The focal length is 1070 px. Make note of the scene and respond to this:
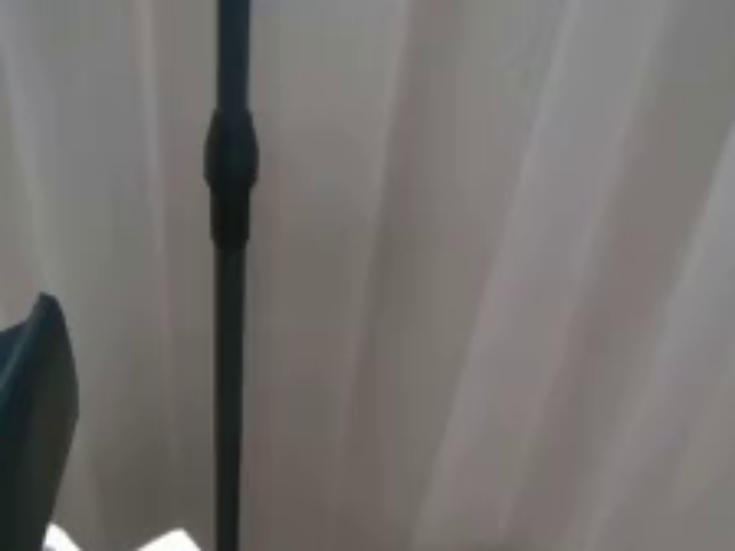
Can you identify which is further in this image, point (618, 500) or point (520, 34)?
point (618, 500)

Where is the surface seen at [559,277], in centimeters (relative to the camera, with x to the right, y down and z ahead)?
(17.6, 0.3, 98.5)

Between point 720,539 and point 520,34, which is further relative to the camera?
point 720,539

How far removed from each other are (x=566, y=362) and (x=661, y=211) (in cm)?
20.0

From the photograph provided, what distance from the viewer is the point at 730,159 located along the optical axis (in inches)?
34.34

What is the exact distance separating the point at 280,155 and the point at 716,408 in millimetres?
499

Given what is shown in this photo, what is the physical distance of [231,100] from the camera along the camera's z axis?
0.662m

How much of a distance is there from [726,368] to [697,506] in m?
0.222

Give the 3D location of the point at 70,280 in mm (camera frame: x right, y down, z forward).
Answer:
(-292, 6, 1065)

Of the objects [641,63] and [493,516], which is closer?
[641,63]

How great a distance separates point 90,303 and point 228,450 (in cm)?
29.4

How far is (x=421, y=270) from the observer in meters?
1.010

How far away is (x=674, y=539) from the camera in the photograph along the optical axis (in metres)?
1.208

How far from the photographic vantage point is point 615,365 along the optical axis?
1042 millimetres

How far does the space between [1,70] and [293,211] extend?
0.899 ft

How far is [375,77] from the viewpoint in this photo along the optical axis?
0.895 m

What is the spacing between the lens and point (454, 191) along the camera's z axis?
37.29 inches

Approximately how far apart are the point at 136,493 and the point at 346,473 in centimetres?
27.5

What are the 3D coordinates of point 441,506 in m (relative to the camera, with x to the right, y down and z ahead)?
(0.086, 0.268, 1.218)

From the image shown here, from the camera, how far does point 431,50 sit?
0.869 meters

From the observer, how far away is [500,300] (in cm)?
100.8
